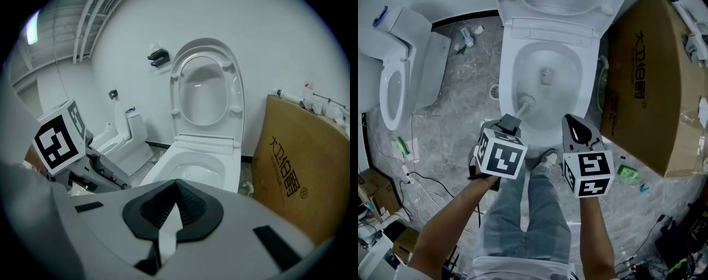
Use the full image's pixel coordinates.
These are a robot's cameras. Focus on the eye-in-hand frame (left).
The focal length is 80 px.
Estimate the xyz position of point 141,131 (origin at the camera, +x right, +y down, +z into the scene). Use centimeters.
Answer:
(-41.2, -9.9, 93.1)

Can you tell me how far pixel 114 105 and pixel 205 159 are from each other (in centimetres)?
114.2

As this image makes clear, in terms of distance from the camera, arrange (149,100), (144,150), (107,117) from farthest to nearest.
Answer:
(107,117) > (144,150) > (149,100)

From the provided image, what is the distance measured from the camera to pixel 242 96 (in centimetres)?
25.5

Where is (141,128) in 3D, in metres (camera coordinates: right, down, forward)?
(-0.406, -0.132, 0.931)

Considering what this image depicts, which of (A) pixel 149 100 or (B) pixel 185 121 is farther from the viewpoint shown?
(A) pixel 149 100

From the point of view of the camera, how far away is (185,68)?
37.3cm

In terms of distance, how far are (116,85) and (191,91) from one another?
4.735ft

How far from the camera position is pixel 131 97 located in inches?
41.25

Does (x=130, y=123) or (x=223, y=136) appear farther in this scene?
(x=130, y=123)

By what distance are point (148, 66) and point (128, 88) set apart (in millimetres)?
497

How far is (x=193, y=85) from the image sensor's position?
0.398 m

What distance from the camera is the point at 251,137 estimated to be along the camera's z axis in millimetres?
571

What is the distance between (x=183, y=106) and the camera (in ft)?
1.421

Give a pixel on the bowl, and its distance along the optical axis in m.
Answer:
(232, 164), 0.290 m

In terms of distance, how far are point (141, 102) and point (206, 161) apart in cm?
104.7

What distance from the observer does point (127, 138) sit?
837 mm

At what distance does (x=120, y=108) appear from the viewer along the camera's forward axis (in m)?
0.771
